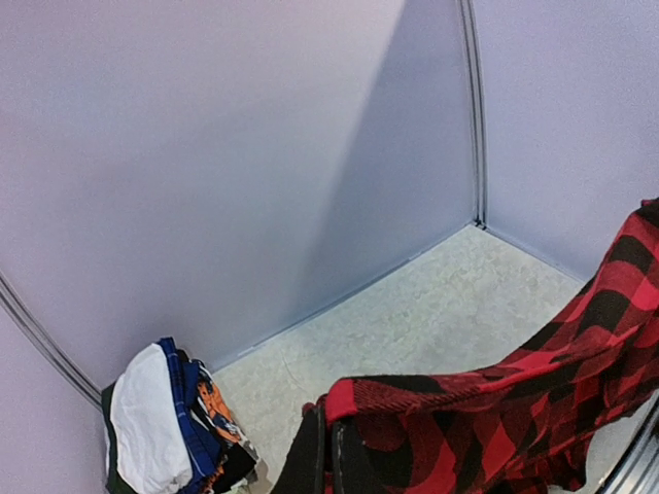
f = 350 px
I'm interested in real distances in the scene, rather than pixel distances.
Straight-line distance, the spot at column 403, row 18 to the spot at column 185, row 433: 91 centimetres.
Looking through the camera, the spot at column 377, row 58 is about 68 centimetres away.
The distance from the camera to the spot at column 215, row 406 is 53 centimetres.
From the lens, the spot at column 340, row 210 is about 79 centimetres away.
